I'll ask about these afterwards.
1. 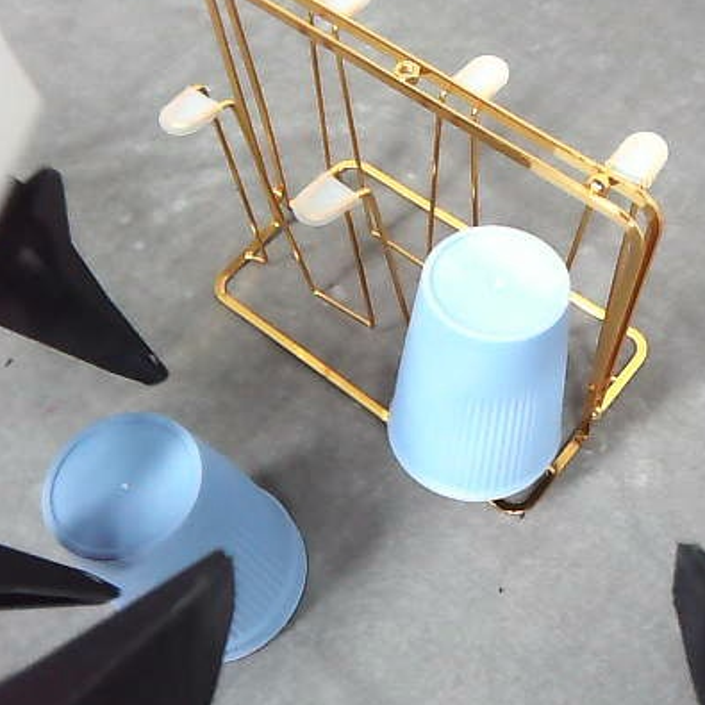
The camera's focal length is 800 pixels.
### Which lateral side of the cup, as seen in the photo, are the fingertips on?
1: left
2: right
2

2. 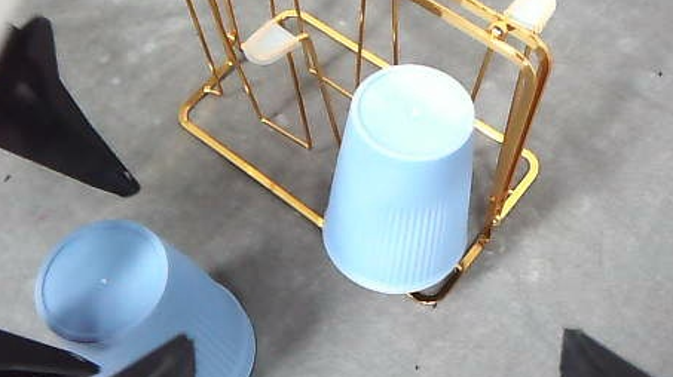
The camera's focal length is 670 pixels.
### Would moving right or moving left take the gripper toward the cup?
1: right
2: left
2

